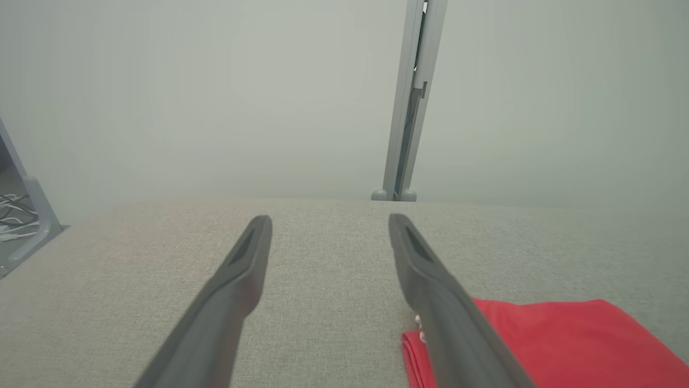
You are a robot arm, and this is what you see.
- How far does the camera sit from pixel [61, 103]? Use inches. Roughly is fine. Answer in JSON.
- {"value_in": 26}
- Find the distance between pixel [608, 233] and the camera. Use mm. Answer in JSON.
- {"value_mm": 415}
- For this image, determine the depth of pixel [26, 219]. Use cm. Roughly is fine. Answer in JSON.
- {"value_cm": 87}
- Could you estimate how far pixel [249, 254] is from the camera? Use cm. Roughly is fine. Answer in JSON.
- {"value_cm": 8}
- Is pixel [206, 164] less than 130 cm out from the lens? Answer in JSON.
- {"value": true}
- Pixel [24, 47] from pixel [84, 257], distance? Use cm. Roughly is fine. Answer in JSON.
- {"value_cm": 64}
